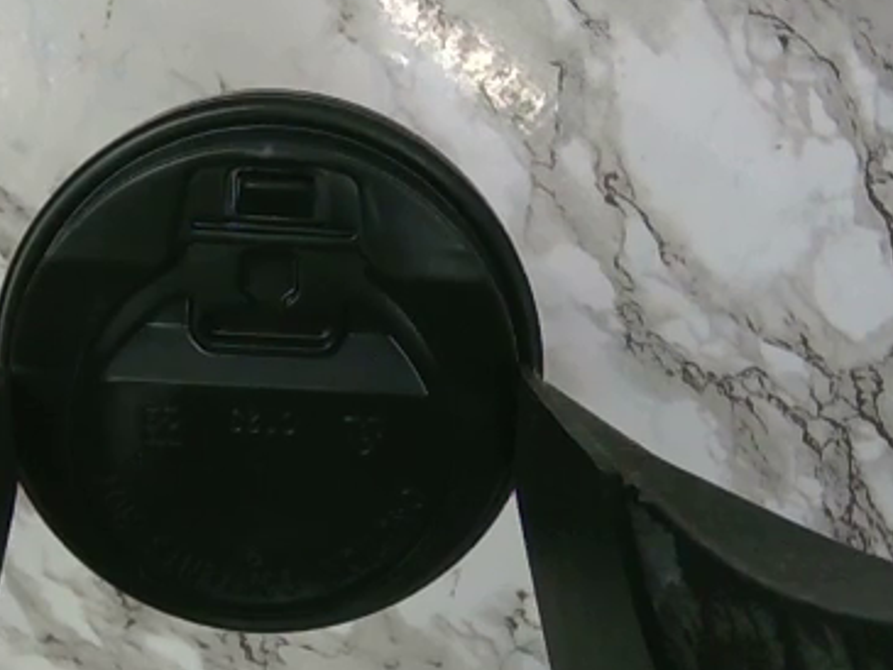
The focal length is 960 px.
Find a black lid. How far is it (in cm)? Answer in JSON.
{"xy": [267, 321], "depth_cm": 14.3}
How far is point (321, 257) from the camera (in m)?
0.14
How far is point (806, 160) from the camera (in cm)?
25.5
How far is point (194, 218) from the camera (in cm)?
14.1
